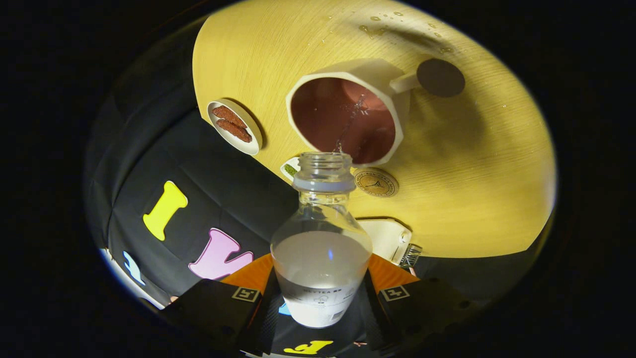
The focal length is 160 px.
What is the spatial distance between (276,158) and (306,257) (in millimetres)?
410

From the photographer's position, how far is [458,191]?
20.0 centimetres

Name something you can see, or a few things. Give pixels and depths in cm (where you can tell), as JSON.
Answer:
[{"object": "dark round disc", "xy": [440, 76]}, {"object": "clear plastic bottle", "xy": [322, 248]}, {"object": "round cork coaster", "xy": [376, 182], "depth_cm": 29.8}, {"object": "white cup", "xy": [347, 117], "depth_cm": 15.4}, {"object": "small white plate", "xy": [236, 127], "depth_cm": 34.2}, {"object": "wooden table", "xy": [472, 174]}]

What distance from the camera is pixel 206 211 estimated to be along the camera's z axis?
532 mm

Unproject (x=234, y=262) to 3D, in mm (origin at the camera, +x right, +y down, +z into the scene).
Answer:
(-352, 356, 521)

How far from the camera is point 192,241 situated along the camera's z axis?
1.555ft

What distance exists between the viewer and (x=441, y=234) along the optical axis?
1.165ft

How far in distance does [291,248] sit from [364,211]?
415mm

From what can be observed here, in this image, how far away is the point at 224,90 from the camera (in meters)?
0.251

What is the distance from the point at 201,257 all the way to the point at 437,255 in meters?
1.028

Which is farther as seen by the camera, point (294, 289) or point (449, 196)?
point (449, 196)

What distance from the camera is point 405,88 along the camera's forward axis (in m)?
0.072

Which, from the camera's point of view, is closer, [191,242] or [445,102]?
[445,102]

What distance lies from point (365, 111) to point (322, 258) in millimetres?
170

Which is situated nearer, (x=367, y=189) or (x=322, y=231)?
(x=322, y=231)

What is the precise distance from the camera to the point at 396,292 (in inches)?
2.50

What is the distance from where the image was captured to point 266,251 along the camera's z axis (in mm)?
581

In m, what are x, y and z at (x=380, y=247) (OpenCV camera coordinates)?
(0.141, 0.171, 0.346)
